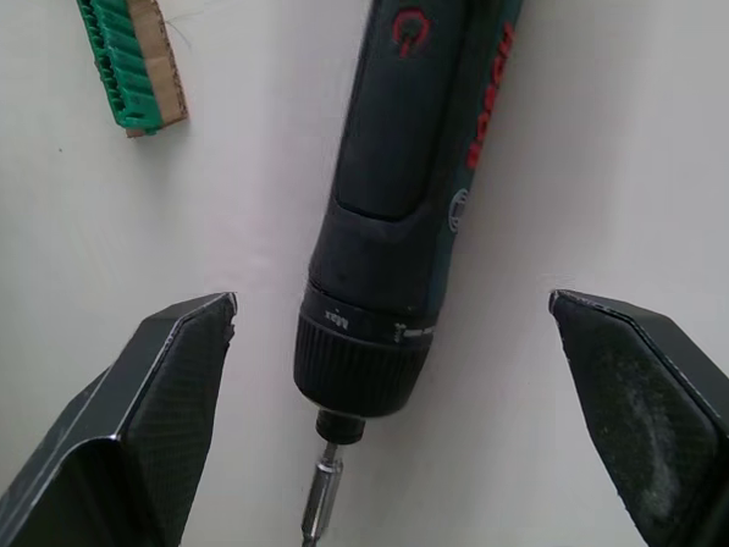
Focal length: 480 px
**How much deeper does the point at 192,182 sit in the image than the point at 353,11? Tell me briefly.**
29 millimetres more distance.

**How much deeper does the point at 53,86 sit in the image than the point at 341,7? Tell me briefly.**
38 millimetres more distance.

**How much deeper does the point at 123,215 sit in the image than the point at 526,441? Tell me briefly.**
34 millimetres more distance.

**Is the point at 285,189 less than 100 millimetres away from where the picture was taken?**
no

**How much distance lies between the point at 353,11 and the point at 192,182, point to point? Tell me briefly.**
Close to 77 millimetres.

